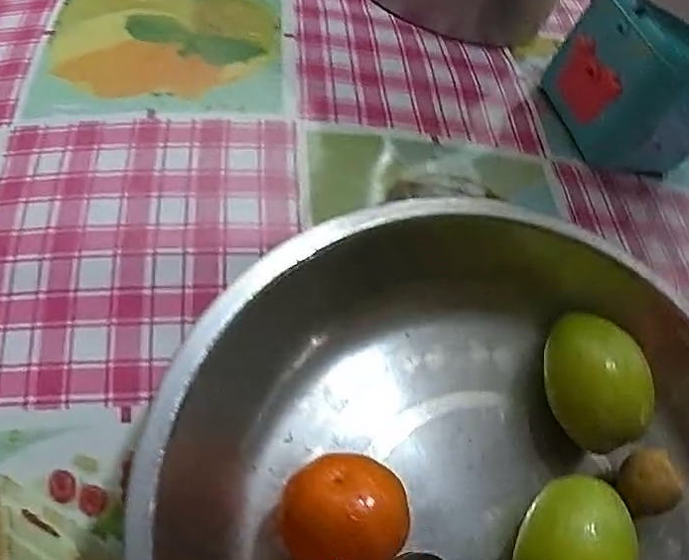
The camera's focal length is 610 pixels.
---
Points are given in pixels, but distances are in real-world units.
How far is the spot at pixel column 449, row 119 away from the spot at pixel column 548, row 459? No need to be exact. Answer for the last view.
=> 166 millimetres
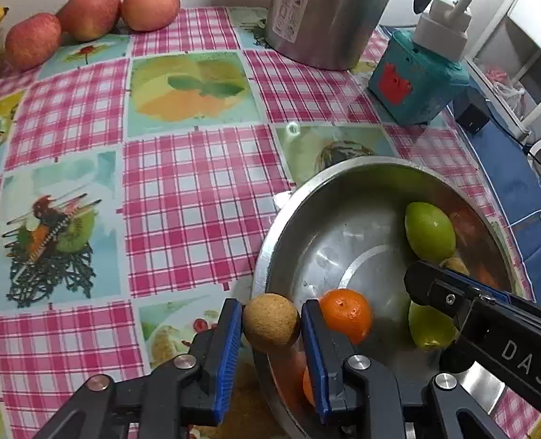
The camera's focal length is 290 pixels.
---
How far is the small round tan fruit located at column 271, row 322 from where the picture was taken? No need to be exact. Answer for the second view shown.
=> 115 millimetres
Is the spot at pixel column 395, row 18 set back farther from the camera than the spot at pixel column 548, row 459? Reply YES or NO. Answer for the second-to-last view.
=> YES
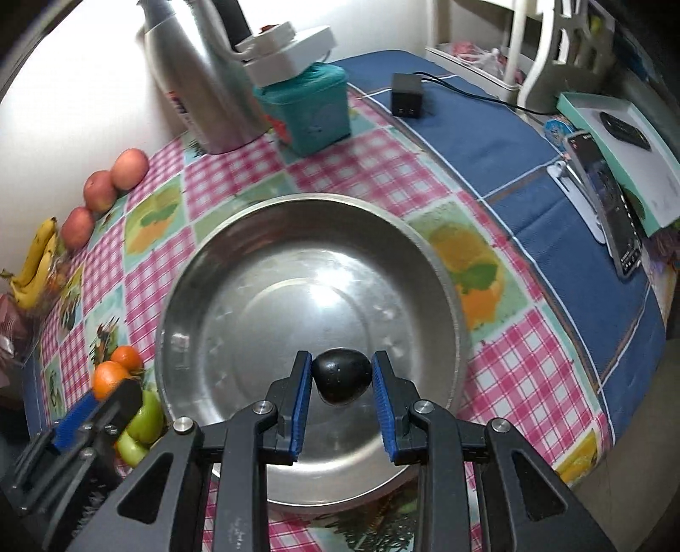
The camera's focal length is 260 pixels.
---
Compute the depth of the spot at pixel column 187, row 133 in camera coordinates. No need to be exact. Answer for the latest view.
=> 337 millimetres
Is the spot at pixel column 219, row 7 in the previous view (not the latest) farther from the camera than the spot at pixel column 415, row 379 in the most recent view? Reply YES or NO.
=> YES
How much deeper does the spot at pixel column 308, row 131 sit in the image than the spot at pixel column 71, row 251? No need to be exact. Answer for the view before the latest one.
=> 81 millimetres
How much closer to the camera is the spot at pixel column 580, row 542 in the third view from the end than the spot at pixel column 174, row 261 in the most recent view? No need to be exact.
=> 89 millimetres
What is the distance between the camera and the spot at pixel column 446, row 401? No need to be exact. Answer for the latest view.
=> 138 millimetres
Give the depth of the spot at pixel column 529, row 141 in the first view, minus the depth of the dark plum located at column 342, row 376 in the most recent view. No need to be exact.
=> 182 millimetres
